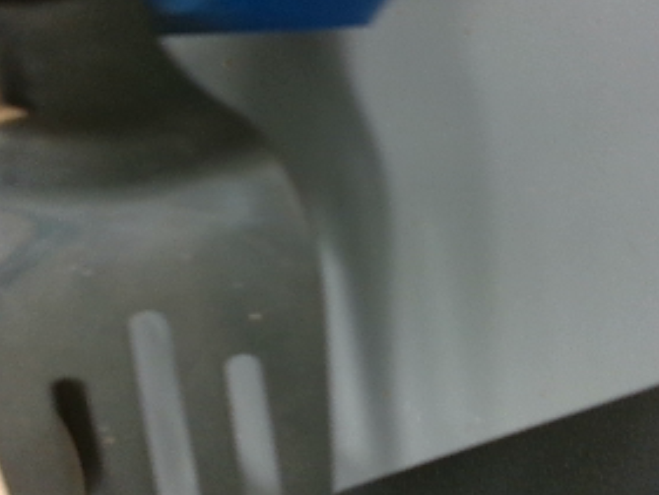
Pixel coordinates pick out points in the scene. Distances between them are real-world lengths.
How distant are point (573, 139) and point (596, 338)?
3.8 cm

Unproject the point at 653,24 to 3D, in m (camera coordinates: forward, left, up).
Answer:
(0.088, -0.040, 0.027)

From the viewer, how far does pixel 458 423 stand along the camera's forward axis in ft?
0.438

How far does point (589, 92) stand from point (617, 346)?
4.7 centimetres

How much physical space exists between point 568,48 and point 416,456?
0.084 meters

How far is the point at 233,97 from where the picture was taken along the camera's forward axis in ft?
0.300

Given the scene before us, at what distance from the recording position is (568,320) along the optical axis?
11.6 cm

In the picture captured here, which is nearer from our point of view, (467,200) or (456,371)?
(467,200)

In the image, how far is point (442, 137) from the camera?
0.322 feet

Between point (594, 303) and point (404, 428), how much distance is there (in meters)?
0.043

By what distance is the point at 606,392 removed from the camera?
0.416ft

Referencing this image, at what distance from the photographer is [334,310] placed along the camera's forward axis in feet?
0.388

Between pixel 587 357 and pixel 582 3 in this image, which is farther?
pixel 587 357

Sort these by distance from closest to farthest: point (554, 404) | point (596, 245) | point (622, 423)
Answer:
point (596, 245) < point (554, 404) < point (622, 423)

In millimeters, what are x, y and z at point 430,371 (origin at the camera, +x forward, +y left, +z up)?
(125, -18, -22)

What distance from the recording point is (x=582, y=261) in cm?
10.9

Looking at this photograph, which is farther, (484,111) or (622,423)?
(622,423)

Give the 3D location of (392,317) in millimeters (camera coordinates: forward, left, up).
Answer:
(118, -10, -12)

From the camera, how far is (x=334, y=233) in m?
0.109

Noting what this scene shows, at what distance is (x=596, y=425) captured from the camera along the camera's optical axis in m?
0.297

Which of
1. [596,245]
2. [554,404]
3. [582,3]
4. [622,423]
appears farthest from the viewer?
[622,423]

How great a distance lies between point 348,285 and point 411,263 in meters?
0.011
